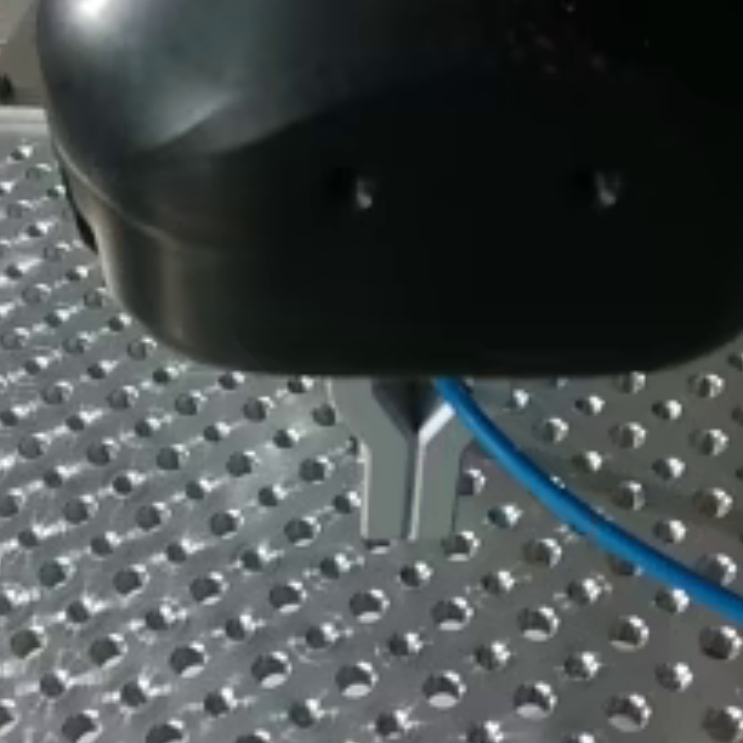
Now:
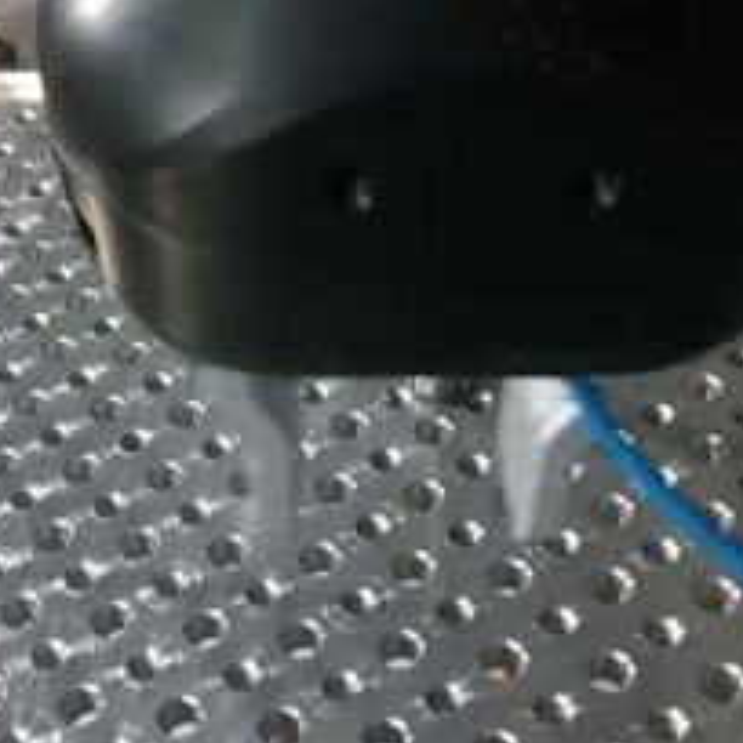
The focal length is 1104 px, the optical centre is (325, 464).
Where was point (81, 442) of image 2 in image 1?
[80, 484]
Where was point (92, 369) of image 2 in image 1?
[89, 413]
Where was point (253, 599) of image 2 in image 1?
[229, 632]
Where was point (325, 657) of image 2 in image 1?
[291, 687]
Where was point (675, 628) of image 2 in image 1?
[590, 662]
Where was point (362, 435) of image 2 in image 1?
[327, 479]
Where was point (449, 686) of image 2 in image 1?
[396, 713]
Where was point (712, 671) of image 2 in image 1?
[618, 701]
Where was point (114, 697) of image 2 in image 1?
[111, 721]
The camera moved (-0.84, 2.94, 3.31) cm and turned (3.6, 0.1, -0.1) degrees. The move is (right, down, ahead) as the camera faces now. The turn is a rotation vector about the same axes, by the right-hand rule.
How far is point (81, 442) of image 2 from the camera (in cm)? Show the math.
Same point in image 1: (80, 484)
Lens distortion: small
With the camera's turn undone = (80, 484) rotated by (-3.6, -0.1, 0.1) degrees = (77, 553)
Disparity in y = 553 - 442 = 111 px
Pixels from centre = 553 - 464 = 89 px
Depth = (focal length * move down - pixels from centre * move ahead) / disparity = (1104 * 2.94 - 89 * 3.31) / 111 = (3245.76 - 294.59) / 111 = 2951.17 / 111 = 26.6 cm
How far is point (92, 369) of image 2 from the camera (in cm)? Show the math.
Same point in image 1: (89, 413)
Lens distortion: small
With the camera's turn undone = (89, 413) rotated by (-3.6, -0.1, 0.1) degrees = (87, 482)
Disparity in y = 482 - 369 = 113 px
Pixels from centre = 482 - 464 = 18 px
Depth = (focal length * move down - pixels from centre * move ahead) / disparity = (1104 * 2.94 - 18 * 3.31) / 113 = (3245.76 - 59.58) / 113 = 3186.18 / 113 = 28.2 cm
